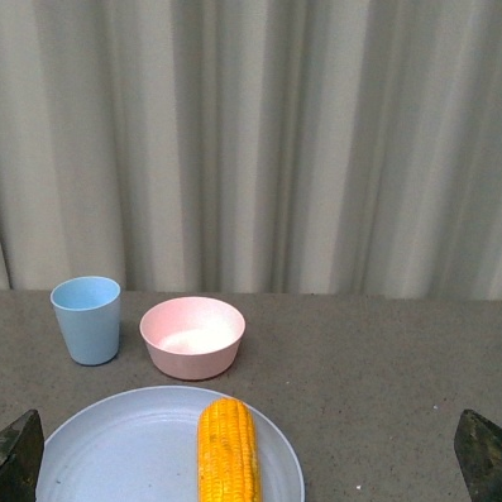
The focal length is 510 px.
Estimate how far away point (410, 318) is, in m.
0.67
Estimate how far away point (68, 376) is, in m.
0.57
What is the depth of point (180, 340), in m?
0.61
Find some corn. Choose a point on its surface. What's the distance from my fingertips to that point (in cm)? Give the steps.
Where the fingertips would meet: at (237, 422), depth ≈ 10.0 cm
Corn: at (229, 487), depth ≈ 36.8 cm
Forward = object depth - fingertip depth = 36.8 - 10.0 = 26.8 cm
Right of the fingertips ≈ 1.5 cm
Down from the fingertips ≈ 10.8 cm
Straight-line distance = sqrt(forward^2 + right^2 + down^2) = sqrt(26.8^2 + 1.5^2 + 10.8^2) = 28.9 cm
